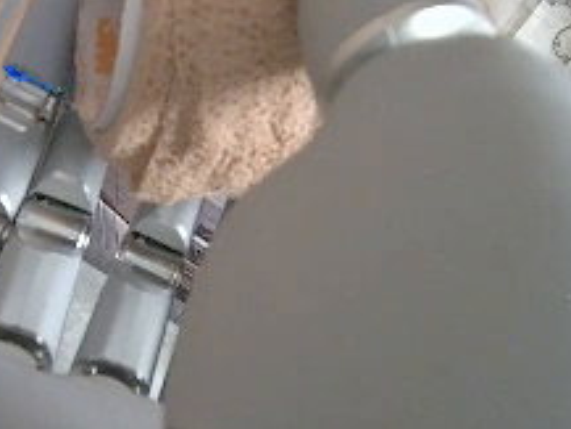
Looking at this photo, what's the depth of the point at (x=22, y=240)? ~11.1 centimetres
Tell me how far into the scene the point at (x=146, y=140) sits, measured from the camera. ~10.6 centimetres
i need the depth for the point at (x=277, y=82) ~10.6 centimetres
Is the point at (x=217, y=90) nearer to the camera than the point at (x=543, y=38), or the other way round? The point at (x=217, y=90)
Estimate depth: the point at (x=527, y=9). ~60.0 centimetres
